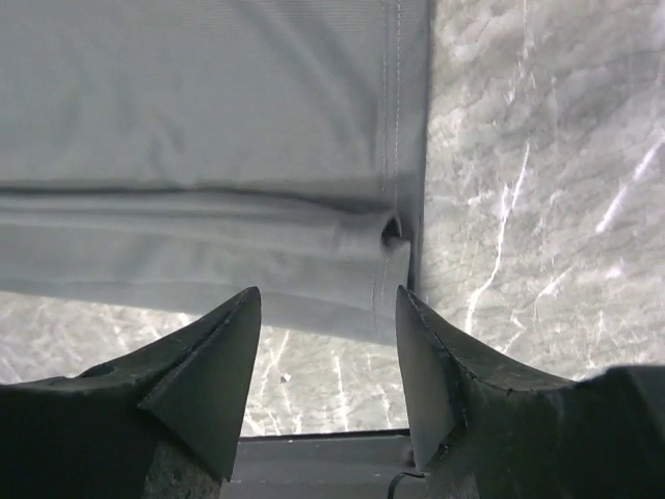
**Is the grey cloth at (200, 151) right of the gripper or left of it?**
left

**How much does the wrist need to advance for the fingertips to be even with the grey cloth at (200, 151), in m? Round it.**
0.11

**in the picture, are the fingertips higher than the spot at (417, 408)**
yes

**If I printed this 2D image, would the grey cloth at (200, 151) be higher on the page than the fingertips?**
yes

